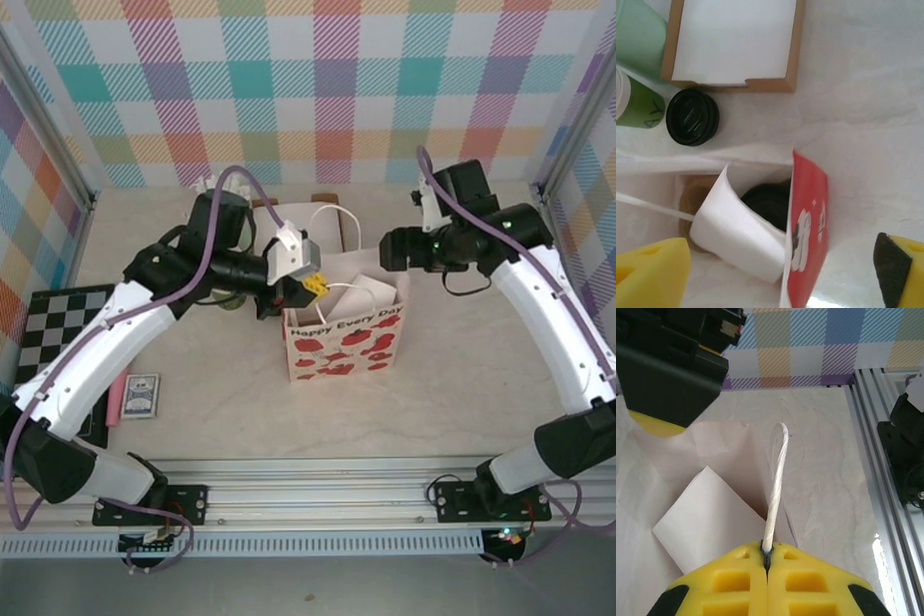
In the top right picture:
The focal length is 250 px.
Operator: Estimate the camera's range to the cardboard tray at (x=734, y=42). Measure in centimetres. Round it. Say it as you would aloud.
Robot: Thirty-eight centimetres
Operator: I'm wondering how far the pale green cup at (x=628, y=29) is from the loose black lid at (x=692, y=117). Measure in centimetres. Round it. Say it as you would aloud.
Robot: Fourteen centimetres
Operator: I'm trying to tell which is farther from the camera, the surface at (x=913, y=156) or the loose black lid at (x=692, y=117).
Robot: The loose black lid at (x=692, y=117)
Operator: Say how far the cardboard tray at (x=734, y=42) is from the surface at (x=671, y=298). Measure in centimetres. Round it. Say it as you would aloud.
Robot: Thirty-six centimetres
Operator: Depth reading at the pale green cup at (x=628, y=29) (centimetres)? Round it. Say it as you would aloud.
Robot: Thirty-five centimetres
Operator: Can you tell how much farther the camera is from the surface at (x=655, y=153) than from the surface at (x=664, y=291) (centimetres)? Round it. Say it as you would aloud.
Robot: Thirty-eight centimetres
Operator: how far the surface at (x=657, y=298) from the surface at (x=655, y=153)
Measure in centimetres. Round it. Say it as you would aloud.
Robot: Forty-two centimetres
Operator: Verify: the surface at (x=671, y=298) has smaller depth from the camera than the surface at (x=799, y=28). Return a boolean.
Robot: True
